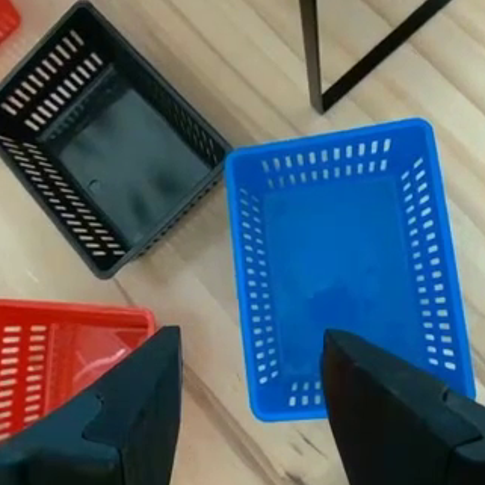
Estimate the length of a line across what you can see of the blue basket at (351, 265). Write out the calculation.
Physical size ≈ 11.6 cm
Edges: (237, 287), (454, 256)
Size in pixels = √((454 − 237)² + (287 − 256)²) = 219 px
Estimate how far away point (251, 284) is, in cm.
29.0
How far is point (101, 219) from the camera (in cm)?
36.4
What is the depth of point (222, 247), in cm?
34.6
